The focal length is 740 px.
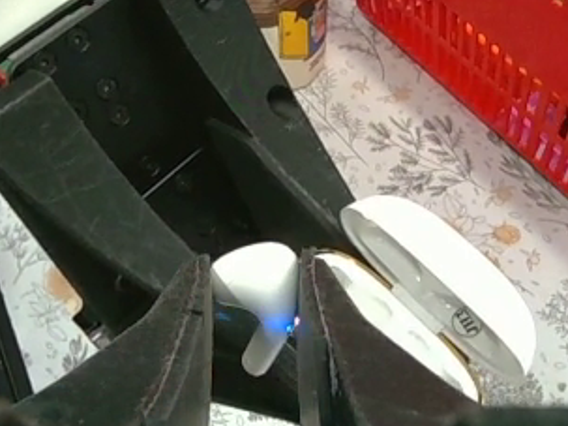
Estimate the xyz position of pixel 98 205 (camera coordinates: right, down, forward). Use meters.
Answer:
(-0.043, -0.002, 0.168)

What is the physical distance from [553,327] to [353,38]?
1.122 feet

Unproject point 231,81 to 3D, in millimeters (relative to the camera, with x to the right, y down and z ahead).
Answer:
(-13, -33, 184)

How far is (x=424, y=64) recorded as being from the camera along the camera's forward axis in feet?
2.264

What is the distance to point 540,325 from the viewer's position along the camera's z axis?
1.826ft

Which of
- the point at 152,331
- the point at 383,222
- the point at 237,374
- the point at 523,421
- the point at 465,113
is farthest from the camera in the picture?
the point at 465,113

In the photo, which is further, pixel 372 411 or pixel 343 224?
pixel 343 224

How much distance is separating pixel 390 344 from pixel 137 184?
118mm

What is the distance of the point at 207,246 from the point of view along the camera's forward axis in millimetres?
218

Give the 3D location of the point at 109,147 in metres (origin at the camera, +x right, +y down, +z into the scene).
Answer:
(-0.046, -0.017, 0.191)

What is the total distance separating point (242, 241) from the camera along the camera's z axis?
226mm

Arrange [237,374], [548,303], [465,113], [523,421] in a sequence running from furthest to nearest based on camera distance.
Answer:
[465,113], [548,303], [237,374], [523,421]

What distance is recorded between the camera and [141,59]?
0.619ft

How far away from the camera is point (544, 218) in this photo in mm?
606

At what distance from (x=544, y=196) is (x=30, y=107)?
533mm

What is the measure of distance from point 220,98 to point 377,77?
1.770 feet

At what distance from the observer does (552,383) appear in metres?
0.532

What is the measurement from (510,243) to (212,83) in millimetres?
463

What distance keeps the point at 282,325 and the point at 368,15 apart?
0.634 m

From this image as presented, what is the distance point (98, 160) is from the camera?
0.169 metres

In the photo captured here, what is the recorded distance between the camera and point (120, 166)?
195 millimetres

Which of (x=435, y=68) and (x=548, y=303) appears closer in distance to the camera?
(x=548, y=303)
